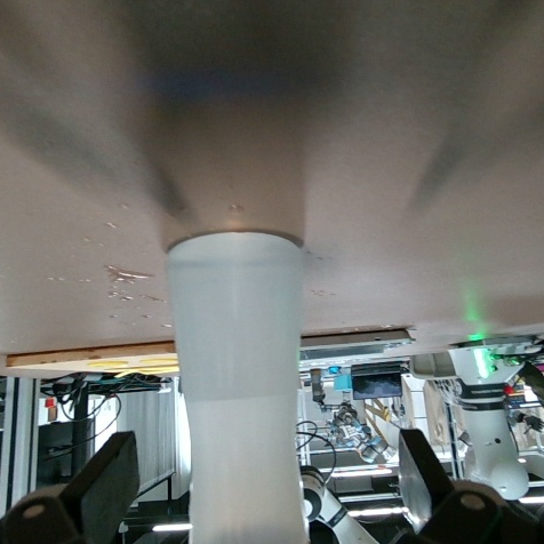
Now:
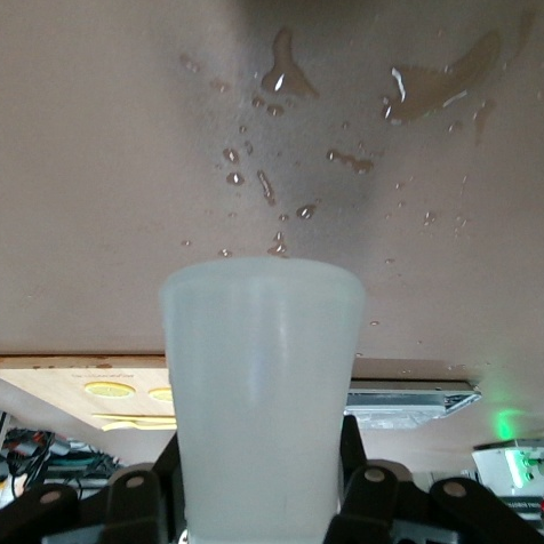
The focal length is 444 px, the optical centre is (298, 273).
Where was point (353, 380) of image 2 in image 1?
[306, 337]
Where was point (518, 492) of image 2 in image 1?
[484, 381]
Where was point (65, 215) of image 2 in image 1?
[17, 317]
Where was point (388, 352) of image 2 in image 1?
[323, 326]
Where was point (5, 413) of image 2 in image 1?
[34, 378]
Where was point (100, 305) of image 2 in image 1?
[73, 335]
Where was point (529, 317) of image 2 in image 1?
[425, 307]
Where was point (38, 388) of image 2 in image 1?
[51, 368]
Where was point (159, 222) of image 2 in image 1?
[88, 312]
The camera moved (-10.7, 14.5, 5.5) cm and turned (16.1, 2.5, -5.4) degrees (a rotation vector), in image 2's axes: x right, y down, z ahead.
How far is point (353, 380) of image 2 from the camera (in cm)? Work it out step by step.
Same point in image 1: (306, 337)
Lens distortion: small
Without the rotation = (306, 337) rotated by (-16.1, -2.5, 5.4) degrees = (274, 473)
Disparity in y = 473 - 380 = 93 px
Pixels from centre = 473 - 273 = 200 px
Depth = (focal length * move down - pixels from centre * move ahead) / disparity = (444 * 14.5 - 200 * 5.5) / 93 = (6438 - 1100) / 93 = 5338 / 93 = 57.4 cm
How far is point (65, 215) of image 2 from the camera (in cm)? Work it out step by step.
Same point in image 1: (17, 317)
Lens distortion: small
Without the rotation = (17, 317) rotated by (-16.1, -2.5, 5.4) degrees = (-39, 422)
Disparity in y = 422 - 215 = 207 px
Pixels from centre = 422 - 273 = 149 px
Depth = (focal length * move down - pixels from centre * move ahead) / disparity = (444 * 14.5 - 149 * 5.5) / 207 = (6438 - 819.5) / 207 = 5618.5 / 207 = 27.1 cm
